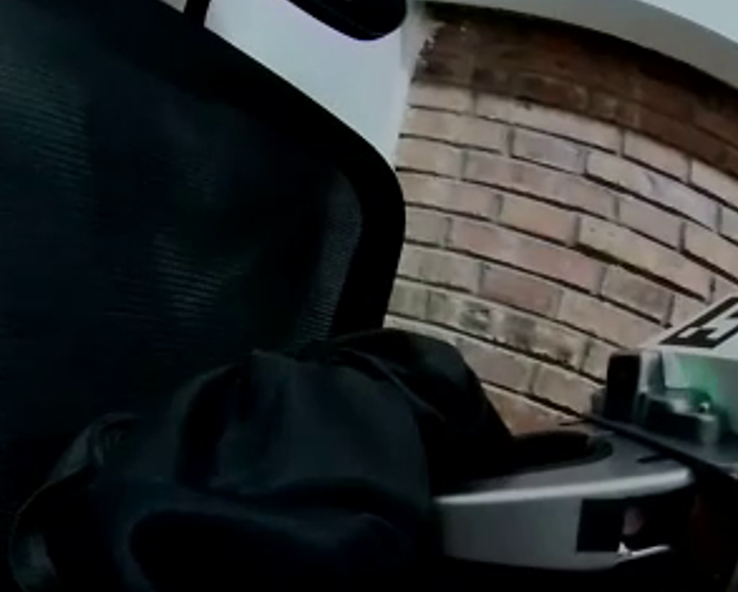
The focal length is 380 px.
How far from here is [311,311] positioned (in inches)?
13.69

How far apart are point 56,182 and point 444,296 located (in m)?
0.50

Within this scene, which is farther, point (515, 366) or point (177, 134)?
point (515, 366)

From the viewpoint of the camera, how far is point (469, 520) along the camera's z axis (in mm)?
107

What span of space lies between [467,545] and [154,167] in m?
0.26

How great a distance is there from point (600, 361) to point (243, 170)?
52.7cm

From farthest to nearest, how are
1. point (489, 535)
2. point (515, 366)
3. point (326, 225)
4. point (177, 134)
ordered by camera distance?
point (515, 366) → point (326, 225) → point (177, 134) → point (489, 535)

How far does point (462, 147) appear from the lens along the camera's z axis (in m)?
0.62

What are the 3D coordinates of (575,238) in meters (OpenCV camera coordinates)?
(0.301, -0.092, 0.572)

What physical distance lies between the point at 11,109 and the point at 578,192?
65.5 cm

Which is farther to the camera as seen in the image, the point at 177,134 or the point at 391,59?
the point at 391,59

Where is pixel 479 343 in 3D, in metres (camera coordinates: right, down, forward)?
(0.160, 0.064, 0.564)

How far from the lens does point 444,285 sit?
58.7 cm

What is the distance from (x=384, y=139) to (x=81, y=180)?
0.48 m

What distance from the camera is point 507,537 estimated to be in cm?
10.6

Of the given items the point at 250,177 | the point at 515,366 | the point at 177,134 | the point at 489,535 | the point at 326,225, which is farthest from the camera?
the point at 515,366

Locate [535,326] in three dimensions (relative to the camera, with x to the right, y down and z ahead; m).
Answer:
(0.238, 0.036, 0.558)

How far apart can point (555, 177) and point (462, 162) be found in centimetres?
13.9

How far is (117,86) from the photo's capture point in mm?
196

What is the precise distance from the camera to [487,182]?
23.63 inches

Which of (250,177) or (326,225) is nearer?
(250,177)

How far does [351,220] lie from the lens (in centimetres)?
39.5

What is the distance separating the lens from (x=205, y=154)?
0.26 meters
